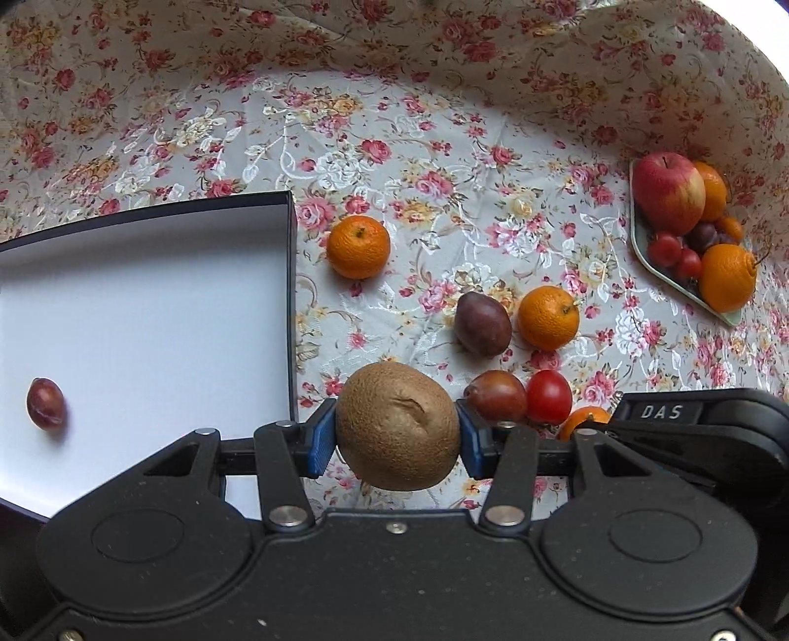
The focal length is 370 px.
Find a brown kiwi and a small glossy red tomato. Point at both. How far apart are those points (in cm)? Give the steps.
Brown kiwi: at (398, 430), depth ≈ 11.1 cm
Small glossy red tomato: at (549, 397), depth ≈ 21.2 cm
Offset across the image ≈ 9.4 cm
Depth offset = 21.2 - 11.1 = 10.1 cm
Straight-line distance = √(offset across the image² + depth offset²) = √(9.4² + 10.1²) = 13.8 cm
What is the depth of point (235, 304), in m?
0.224
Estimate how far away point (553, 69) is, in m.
0.259
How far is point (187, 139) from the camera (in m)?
0.261
